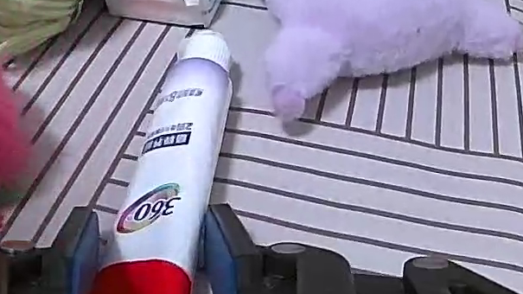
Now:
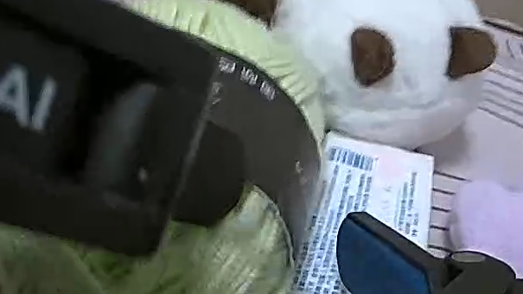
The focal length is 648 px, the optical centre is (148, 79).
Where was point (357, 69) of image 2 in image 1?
out of view
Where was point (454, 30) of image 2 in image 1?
out of view
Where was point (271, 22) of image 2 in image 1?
out of view
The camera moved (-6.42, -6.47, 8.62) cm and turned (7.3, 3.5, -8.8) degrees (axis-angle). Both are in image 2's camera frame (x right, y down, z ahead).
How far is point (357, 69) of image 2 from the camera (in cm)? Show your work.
In image 1: out of view, so can't triangulate
Estimated depth ≈ 20.0 cm
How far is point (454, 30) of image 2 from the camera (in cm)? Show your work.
In image 1: out of view, so can't triangulate
Estimated depth ≈ 19.8 cm
